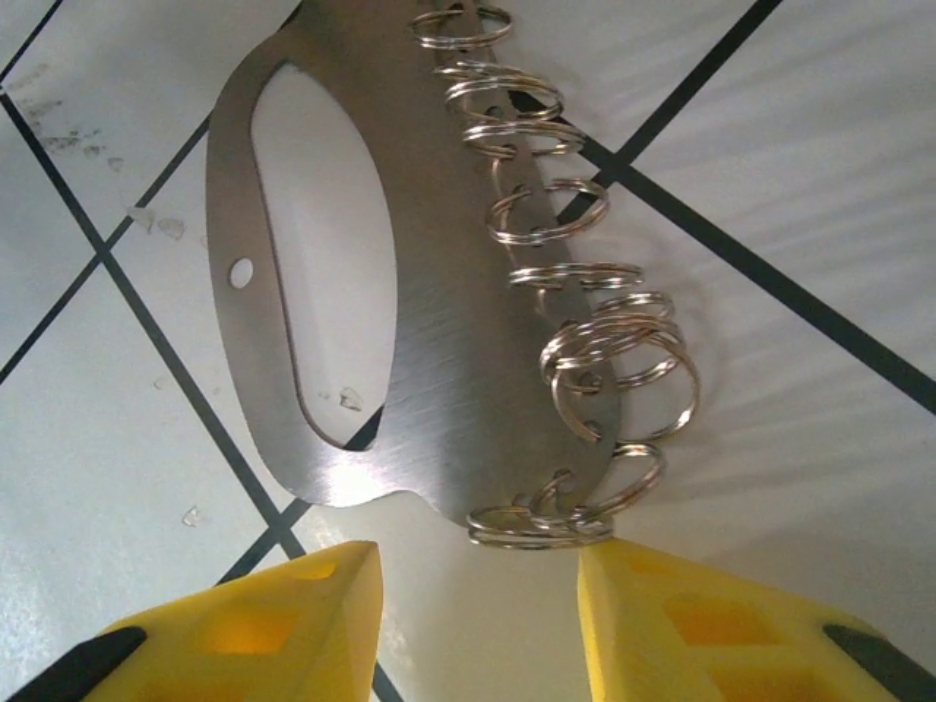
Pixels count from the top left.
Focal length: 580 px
> Which side of the image would the greyish metal plate located at <473, 435> move toward on its way to the coil located at <629, 322>, the left or the right?
Right
> Judging by the image, which way, down or up, should the greyish metal plate located at <473, 435> go to reach the coil located at <629, 322>?
Up
